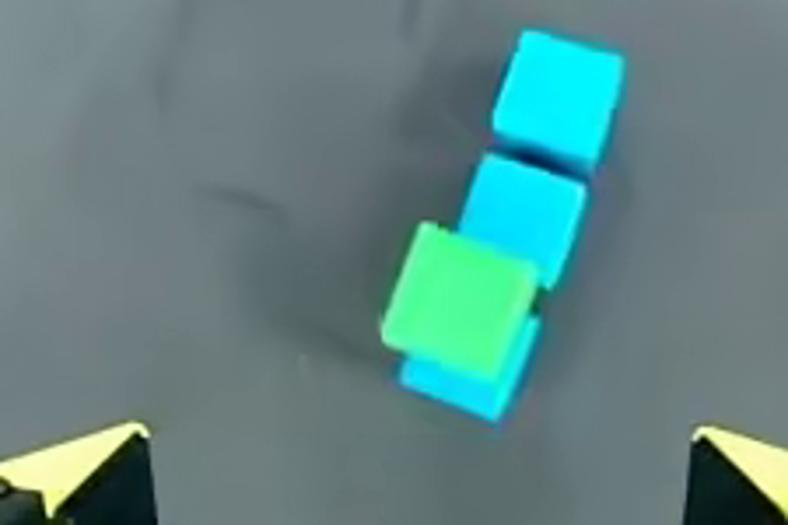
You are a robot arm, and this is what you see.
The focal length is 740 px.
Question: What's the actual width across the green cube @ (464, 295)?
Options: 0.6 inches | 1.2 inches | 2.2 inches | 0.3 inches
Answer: 1.2 inches

